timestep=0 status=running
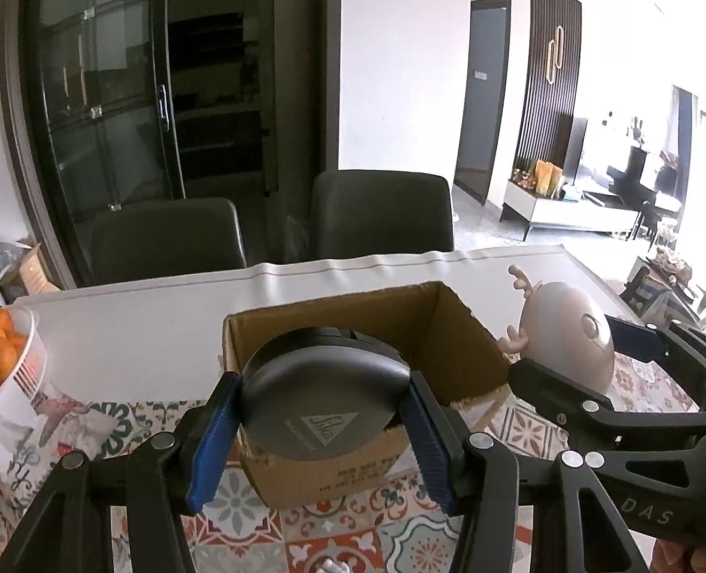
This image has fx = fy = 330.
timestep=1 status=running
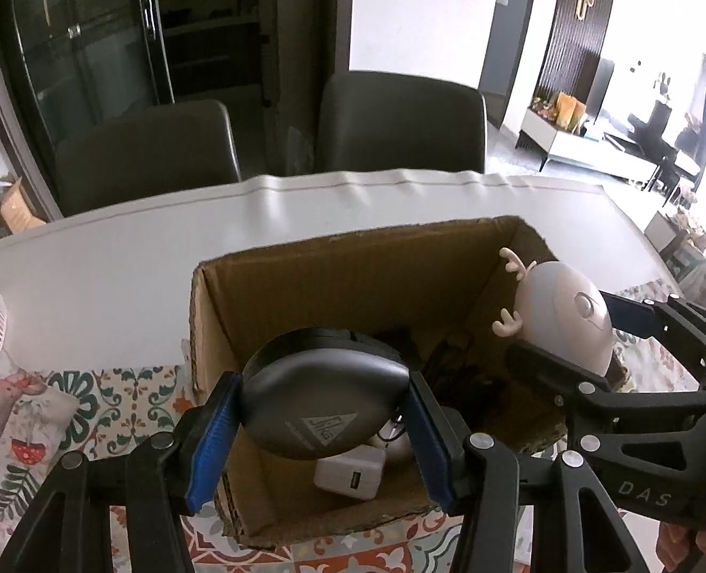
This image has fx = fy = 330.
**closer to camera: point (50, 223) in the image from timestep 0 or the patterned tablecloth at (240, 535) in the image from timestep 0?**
the patterned tablecloth at (240, 535) in the image from timestep 0

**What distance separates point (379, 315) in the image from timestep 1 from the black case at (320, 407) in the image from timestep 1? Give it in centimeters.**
roughly 17.6 centimeters

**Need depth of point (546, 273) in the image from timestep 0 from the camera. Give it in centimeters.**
roughly 68.8 centimeters

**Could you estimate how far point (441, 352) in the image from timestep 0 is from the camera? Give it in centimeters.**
roughly 37.7 centimeters

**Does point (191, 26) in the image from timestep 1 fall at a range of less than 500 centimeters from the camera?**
yep

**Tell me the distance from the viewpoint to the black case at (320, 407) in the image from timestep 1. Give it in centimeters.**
roughly 9.7 centimeters

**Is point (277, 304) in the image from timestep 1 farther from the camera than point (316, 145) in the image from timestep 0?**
nope

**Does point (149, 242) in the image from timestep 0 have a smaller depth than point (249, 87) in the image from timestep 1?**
yep

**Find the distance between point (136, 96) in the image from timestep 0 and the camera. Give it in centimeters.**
roughly 101.8 centimeters

